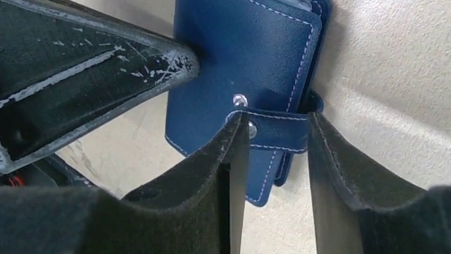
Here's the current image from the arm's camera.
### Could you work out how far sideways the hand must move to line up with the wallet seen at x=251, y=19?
1.0 cm to the left

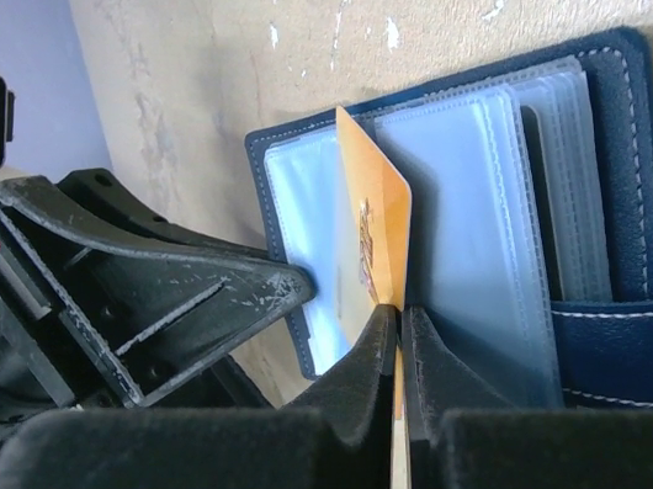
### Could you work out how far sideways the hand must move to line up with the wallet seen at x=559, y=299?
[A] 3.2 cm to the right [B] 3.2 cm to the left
[A] 3.2 cm to the right

